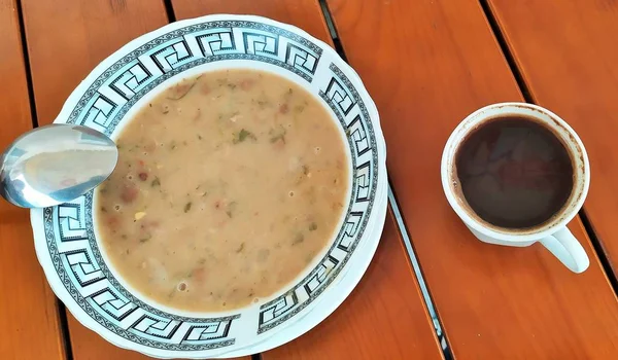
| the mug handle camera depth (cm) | 50 |
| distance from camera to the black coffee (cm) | 53 |
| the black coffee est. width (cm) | 7 |
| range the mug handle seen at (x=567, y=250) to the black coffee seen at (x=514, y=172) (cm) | 5 |
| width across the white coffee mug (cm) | 8 |
